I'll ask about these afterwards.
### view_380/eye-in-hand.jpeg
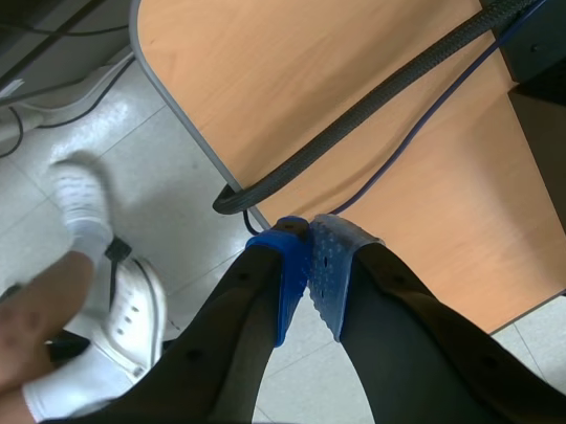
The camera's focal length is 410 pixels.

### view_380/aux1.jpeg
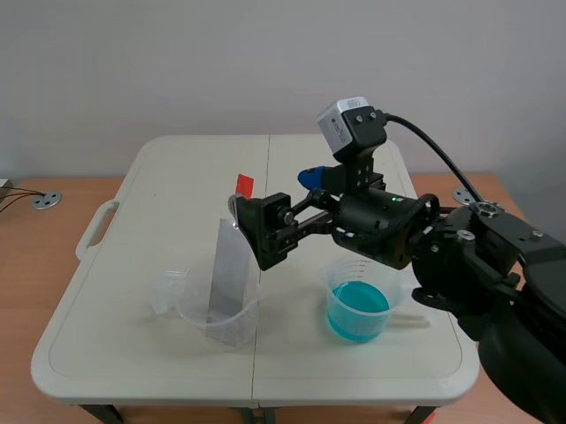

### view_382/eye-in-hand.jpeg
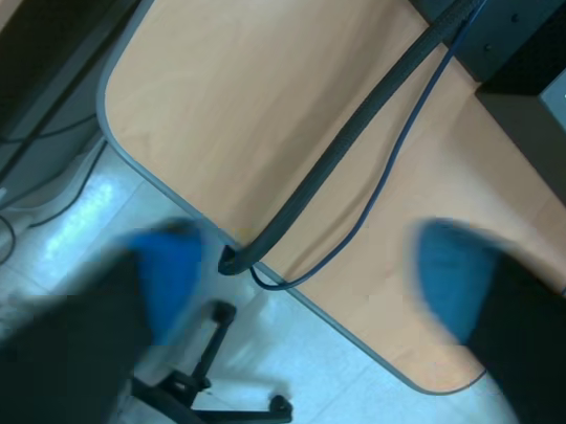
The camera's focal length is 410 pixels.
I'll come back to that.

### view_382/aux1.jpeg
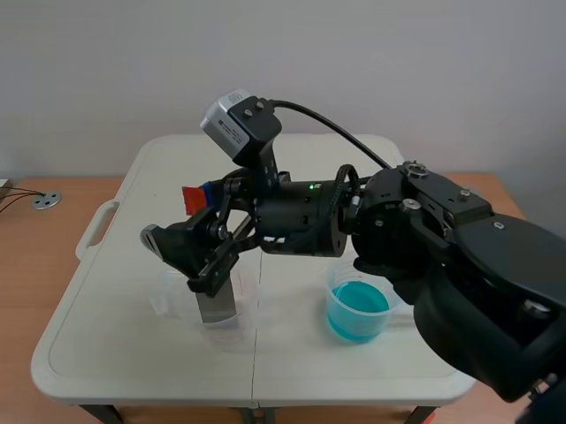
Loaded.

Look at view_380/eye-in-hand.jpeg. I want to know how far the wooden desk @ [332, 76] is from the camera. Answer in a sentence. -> In camera coordinates, the wooden desk @ [332, 76] has a depth of 13.3 inches.
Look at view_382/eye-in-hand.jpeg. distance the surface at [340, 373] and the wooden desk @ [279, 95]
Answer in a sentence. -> The surface at [340, 373] and the wooden desk @ [279, 95] are 45.8 inches apart.
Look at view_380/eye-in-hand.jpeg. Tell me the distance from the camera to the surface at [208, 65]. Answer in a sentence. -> Along the camera's viewing axis, the surface at [208, 65] is 13.0 inches out.
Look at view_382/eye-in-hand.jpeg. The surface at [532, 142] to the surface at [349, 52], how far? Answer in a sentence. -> Measured in 3D, the distance from the surface at [532, 142] to the surface at [349, 52] is 6.6 inches.
